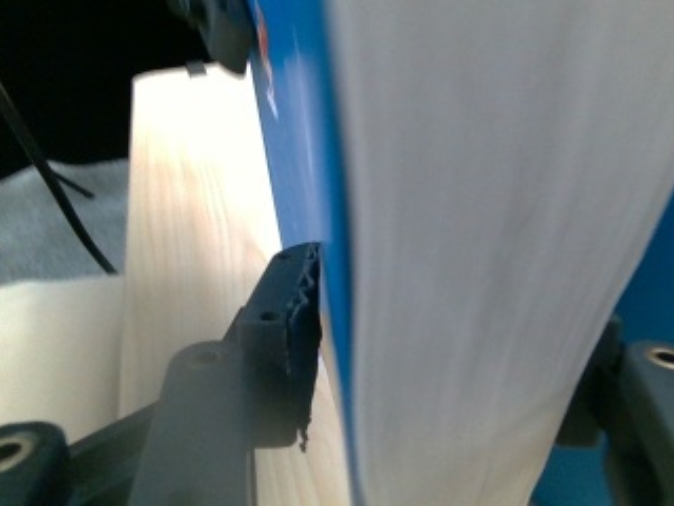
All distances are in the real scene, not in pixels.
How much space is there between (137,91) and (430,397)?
53.5 centimetres

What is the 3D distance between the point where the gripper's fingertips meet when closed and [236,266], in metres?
0.175

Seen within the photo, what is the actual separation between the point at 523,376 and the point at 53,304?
367 mm

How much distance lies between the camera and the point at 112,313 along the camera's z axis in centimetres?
34.5

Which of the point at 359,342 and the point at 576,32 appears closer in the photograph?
the point at 576,32

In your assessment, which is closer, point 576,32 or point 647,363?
point 576,32

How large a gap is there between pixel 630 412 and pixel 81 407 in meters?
0.313

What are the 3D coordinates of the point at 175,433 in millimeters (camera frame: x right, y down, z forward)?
(-19, 21, 54)

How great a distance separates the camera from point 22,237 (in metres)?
1.489

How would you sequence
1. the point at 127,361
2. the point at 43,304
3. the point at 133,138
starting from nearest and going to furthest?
the point at 127,361
the point at 43,304
the point at 133,138

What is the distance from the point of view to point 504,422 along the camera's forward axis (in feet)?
0.227

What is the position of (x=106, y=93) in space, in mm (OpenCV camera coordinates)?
(-661, -458, 1359)

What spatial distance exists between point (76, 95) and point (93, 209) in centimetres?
39.1

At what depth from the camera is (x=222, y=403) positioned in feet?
0.193

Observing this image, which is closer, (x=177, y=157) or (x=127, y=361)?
(x=127, y=361)

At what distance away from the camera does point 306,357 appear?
0.255 feet

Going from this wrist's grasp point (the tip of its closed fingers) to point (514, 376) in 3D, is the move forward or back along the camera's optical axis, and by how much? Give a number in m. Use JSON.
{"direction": "back", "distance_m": 0.048}

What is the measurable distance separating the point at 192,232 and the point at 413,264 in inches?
10.48

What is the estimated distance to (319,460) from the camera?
0.176 m

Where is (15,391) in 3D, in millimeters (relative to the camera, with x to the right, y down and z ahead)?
(-196, 85, 293)

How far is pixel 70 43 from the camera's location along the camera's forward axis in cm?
126.4

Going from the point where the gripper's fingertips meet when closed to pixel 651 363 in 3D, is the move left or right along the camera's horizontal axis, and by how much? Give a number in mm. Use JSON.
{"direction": "right", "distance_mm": 29}

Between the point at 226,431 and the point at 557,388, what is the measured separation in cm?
4.7

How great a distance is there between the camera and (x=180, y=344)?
8.93 inches

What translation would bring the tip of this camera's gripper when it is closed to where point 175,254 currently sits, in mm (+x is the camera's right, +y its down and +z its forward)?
(-113, -6, 171)

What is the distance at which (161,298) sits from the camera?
25.4cm

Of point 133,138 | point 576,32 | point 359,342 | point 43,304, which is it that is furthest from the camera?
point 133,138
